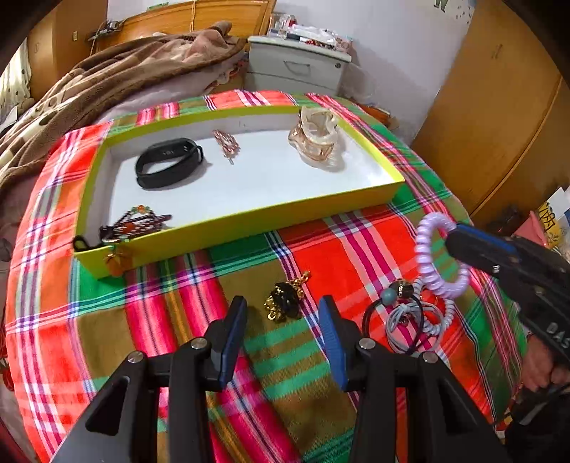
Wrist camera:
please estimate depth for point (331, 95)
Reply in plain English.
Roughly 71.9 centimeters from the viewpoint.
Depth check: is point (184, 315) in front of point (158, 172) from the camera's point of view? Write 1 for yes and 0 for no.
1
How far from the camera would you say point (318, 212) is? Reply in plain English.
16.6 centimeters or so.
What is the distance between the camera and point (207, 107)? Reply in plain English.
The depth is 25.7 centimeters.
I'd like the distance from the camera to point (308, 176). Reply in plain English.
I'd estimate 20.4 centimeters.
Please tell me the depth of point (286, 314) as seen from the camera. Reply in plain English.
Maybe 13.0 centimeters.
Work out how far point (308, 176) is from point (318, 212). Reply in plain English.
roughly 5.5 centimeters
